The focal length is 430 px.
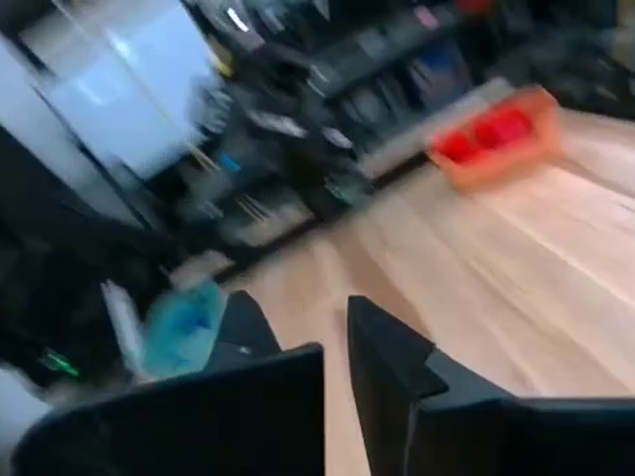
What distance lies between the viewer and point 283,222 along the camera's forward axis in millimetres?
785

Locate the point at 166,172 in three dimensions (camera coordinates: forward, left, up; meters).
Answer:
(3.257, 1.161, 0.502)

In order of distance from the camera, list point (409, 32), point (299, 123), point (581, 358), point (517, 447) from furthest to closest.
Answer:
point (409, 32), point (299, 123), point (581, 358), point (517, 447)

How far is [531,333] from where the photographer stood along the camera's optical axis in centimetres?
34.1

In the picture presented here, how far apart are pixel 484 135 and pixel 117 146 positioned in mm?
3148

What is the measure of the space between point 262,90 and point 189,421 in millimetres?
502

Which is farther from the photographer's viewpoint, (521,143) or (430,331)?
(521,143)

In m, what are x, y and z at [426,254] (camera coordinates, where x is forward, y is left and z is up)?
(0.502, -0.127, -0.019)

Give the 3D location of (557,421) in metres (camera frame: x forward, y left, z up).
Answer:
(0.041, -0.023, -0.018)

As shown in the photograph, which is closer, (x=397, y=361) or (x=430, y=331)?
(x=397, y=361)

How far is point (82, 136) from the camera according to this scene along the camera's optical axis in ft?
10.20

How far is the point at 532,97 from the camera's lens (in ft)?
1.84

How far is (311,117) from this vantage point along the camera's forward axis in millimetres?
479

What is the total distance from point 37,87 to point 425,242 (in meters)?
3.42

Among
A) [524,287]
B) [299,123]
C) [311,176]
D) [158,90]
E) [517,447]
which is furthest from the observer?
[158,90]

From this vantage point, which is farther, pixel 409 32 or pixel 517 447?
pixel 409 32

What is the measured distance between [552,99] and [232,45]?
0.41 metres

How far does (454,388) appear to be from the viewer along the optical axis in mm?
71

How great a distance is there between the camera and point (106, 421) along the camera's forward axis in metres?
0.05

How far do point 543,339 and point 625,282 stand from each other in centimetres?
7.8

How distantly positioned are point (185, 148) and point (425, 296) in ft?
10.04

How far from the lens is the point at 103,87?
301.7cm

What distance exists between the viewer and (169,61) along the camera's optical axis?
300.7 cm
